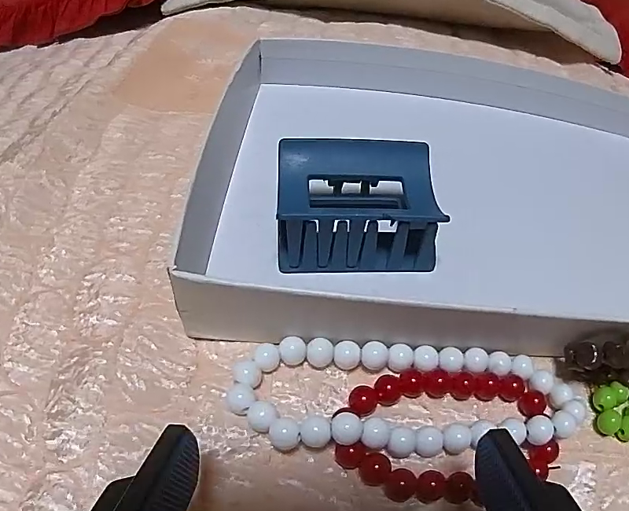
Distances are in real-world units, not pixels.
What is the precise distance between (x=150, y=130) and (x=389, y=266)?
0.163 m

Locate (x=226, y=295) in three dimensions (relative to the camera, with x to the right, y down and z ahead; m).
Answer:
(-0.027, 0.012, 0.148)

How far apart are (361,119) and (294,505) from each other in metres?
0.218

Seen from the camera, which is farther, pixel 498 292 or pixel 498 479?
pixel 498 292

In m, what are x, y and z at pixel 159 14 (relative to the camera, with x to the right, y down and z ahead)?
(-0.148, -0.234, 0.408)

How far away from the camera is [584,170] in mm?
262

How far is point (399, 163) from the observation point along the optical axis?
0.197 metres

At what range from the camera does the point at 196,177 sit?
7.10 inches

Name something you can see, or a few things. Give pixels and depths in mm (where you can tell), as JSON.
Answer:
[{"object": "red bead bracelet", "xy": [420, 480]}, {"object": "white bead bracelet", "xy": [405, 355]}, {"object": "white shallow box", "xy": [498, 321], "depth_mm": 149}]

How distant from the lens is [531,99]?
0.997 ft

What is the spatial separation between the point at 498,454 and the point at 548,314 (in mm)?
68

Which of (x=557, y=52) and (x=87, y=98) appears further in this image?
(x=557, y=52)

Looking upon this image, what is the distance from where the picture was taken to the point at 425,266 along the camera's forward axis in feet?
0.628

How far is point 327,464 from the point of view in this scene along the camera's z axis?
0.447ft

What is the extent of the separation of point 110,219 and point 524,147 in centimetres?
23.4

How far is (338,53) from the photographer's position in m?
0.294

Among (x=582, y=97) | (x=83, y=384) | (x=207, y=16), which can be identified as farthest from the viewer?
(x=207, y=16)

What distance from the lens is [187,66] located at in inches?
12.56
